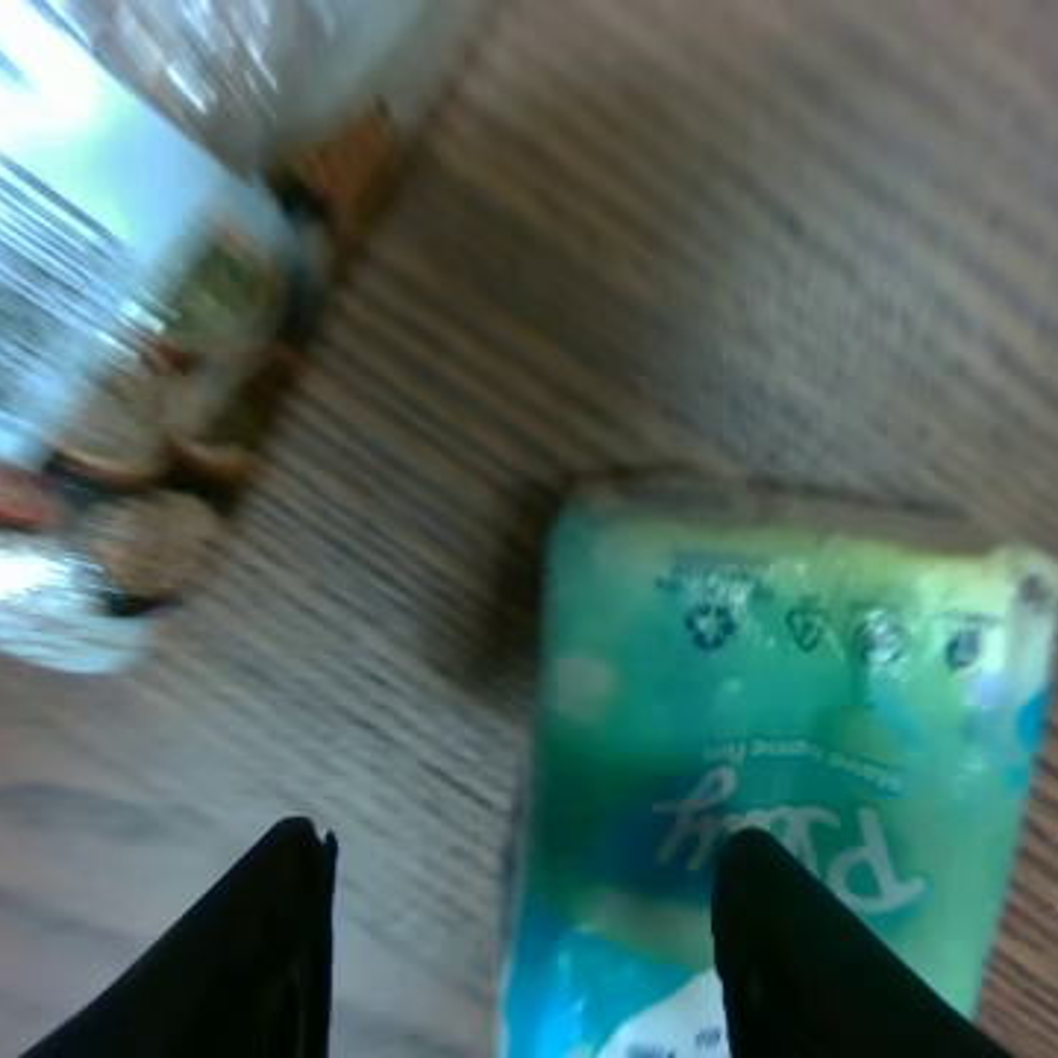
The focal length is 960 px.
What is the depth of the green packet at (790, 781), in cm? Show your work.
Real size: about 5.3 cm
Edge pixels: (532, 753), (1023, 808)
Size in the image = sqrt((1023 - 532)^2 + (808 - 753)^2) = 494 px
Depth = focal length * real size / size in the image = 960 * 5.3 / 494 = 10.3 cm
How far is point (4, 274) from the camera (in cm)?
8.4
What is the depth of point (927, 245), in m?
0.11
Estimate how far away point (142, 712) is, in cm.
12.7
